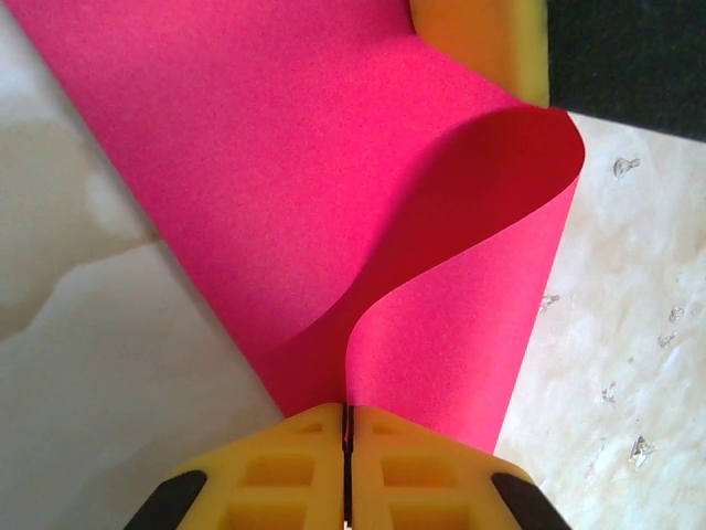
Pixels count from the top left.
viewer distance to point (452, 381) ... 111 mm
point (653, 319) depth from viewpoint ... 161 mm
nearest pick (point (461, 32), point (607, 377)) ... Point (461, 32)
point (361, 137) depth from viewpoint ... 89 mm
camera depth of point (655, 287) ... 159 mm
